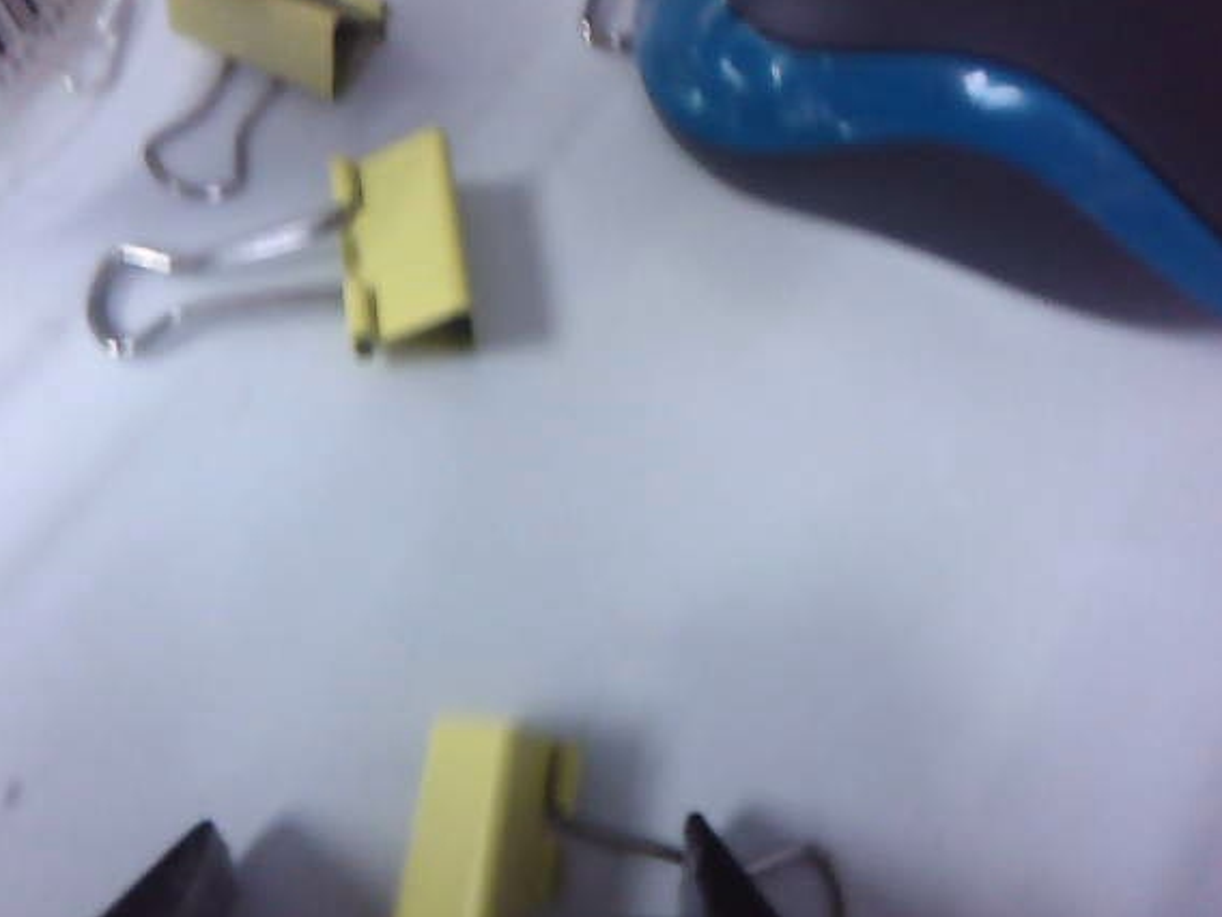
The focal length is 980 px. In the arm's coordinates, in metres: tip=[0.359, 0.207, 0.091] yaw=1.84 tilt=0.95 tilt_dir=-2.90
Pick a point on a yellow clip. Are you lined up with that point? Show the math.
Yellow clip: at (474, 853)
Spot straight below the gripper: (463, 832)
Gap right in the picture ≈ 0.001 m
Gap up in the picture ≈ -0.001 m
Picture right, in the arm's axes = (cos(yaw), sin(yaw)) = (cos(1.84), sin(1.84)) = (-0.266, 0.964)
Picture up, in the arm's axes = (-sin(yaw), cos(yaw)) = (-0.964, -0.266)
Move = gap right * picture right + gap up * picture up = 0.001 * (-0.266, 0.964) + (-0.001) * (-0.964, -0.266) = (0.001, 0.001) m
Goal = tip + move = (0.359, 0.207) + (0.001, 0.001) = (0.360, 0.208) m
Length of the move = sqrt(0.001^2 + 0.001^2) = 0.001 m
Lined up (within 0.02 m)? 0.001 < 0.02, so yes
